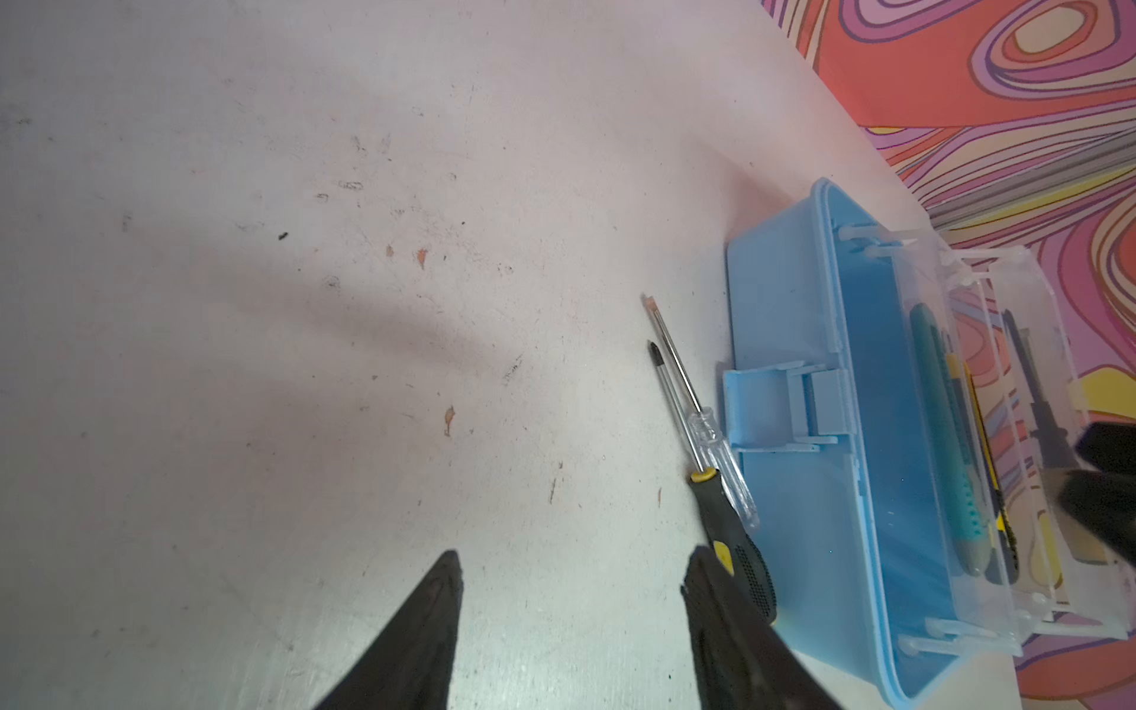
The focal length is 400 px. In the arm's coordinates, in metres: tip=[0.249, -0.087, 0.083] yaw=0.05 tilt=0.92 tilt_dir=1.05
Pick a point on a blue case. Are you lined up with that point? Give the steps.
Blue case: pixel (782, 320)
Where the gripper would land if lowered straight down: (455, 534)
Gap right in the image ≈ 0.186 m
Gap up in the image ≈ 0.104 m
Image right, in the arm's axes = (cos(yaw), sin(yaw)) = (cos(0.05), sin(0.05)) = (0.999, 0.050)
Image up, in the arm's axes = (-sin(yaw), cos(yaw)) = (-0.050, 0.999)
Move = gap right × image right + gap up × image up = 0.186 × (0.999, 0.050) + 0.104 × (-0.050, 0.999) = (0.181, 0.113) m
Target = tip + move = (0.249, -0.087) + (0.181, 0.113) = (0.430, 0.026) m
Distance to move = √(0.181² + 0.113²) = 0.213 m
Lined up (within 0.02 m)? 0.213 ≥ 0.02, so no
